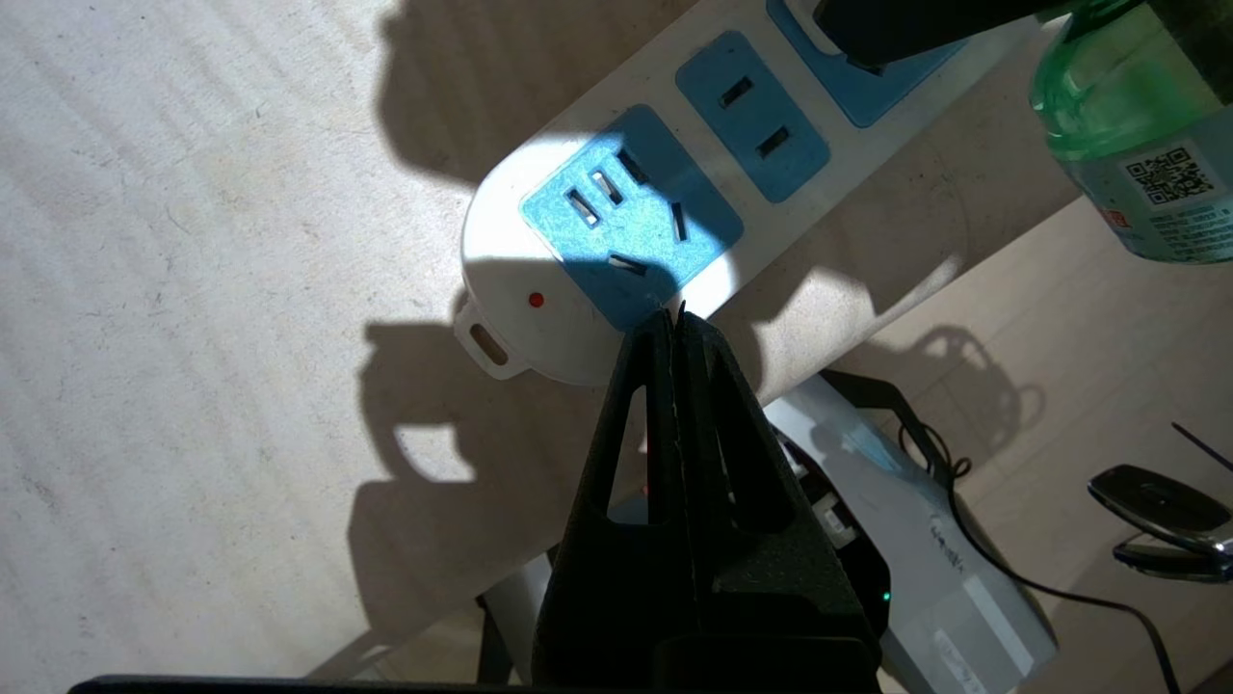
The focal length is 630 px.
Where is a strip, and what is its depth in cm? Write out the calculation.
Location: (617, 222)
Edge pixels: (641, 49), (796, 241)
Size in the image = sqrt((796 - 641)^2 + (241 - 49)^2) = 247 px
True size ≈ 5.7 cm
Distance from the camera = focal length * true size / size in the image = 630 * 5.7 / 247 = 14.5 cm
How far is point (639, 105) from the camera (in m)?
0.141
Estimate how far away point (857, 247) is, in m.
0.165
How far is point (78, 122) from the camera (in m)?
0.146
